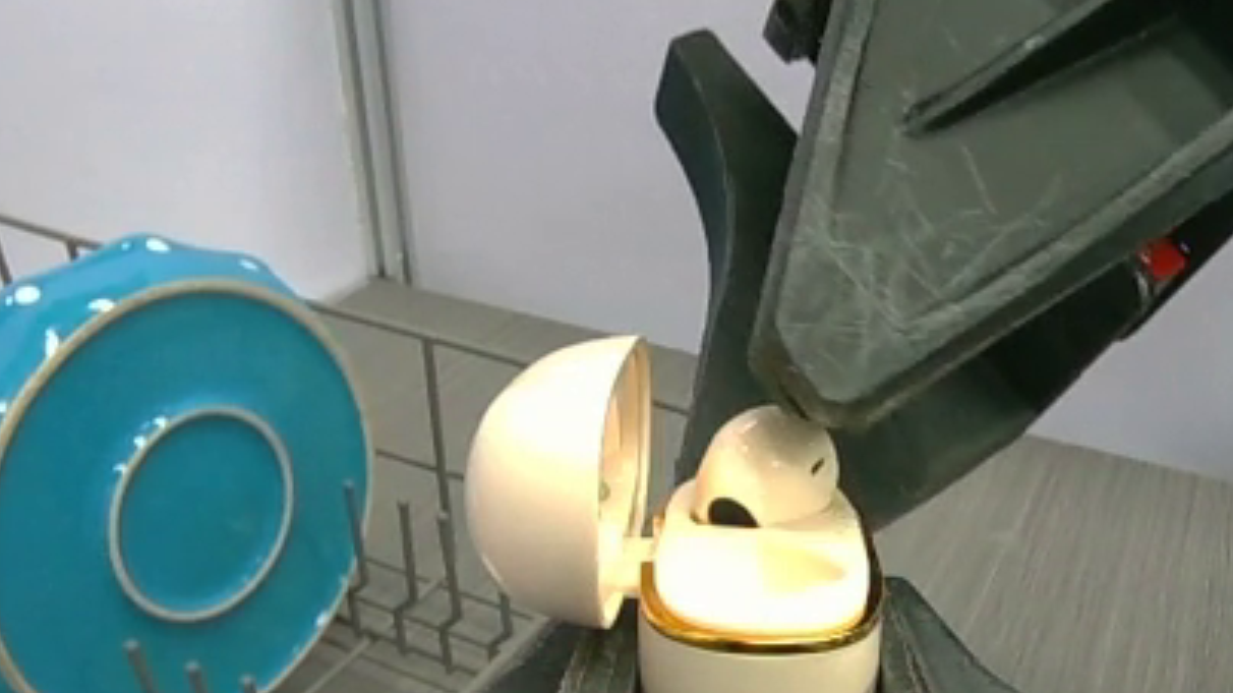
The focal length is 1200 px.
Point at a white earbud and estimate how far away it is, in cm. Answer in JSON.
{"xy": [764, 474], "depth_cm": 12.2}
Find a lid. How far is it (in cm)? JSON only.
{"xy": [560, 453], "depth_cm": 9.8}
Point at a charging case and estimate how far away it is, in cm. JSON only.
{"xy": [758, 615], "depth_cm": 10.5}
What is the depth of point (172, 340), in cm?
40.8
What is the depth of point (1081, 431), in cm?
83.7
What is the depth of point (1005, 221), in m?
0.128
